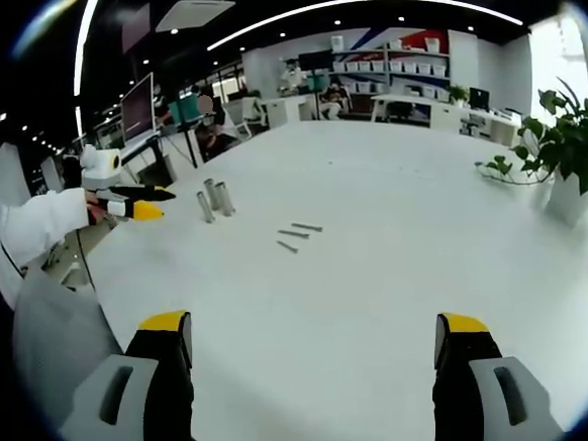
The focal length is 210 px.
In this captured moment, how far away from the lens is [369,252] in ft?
0.893

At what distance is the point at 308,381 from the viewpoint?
0.502ft

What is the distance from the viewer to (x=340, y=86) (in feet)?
13.571

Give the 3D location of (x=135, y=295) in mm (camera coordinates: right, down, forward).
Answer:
(-254, 118, 261)

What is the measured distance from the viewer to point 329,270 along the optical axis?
260 mm

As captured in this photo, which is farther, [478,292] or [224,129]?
[224,129]

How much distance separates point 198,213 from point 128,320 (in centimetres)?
27.2

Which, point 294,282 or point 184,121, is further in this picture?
point 184,121

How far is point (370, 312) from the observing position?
20.2 centimetres

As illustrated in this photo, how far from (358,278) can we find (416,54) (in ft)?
17.931

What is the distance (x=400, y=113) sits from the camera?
3.313 m

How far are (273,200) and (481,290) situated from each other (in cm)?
38.7

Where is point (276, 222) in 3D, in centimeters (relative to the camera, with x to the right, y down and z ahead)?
(-3.0, 0.3, 36.3)

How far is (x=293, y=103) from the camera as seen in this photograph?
3208mm

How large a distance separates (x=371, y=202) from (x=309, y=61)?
3927mm

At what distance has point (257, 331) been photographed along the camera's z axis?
0.205 meters

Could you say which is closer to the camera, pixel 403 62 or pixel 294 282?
pixel 294 282

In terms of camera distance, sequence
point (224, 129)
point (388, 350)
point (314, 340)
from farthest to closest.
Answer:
point (224, 129), point (314, 340), point (388, 350)

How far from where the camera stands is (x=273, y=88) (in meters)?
4.821

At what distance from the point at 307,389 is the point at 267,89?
5928 mm

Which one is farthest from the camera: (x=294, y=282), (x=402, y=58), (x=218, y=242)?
(x=402, y=58)

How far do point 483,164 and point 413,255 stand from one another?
41.3 cm

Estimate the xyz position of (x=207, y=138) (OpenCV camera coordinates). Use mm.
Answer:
(-973, -916, 2157)
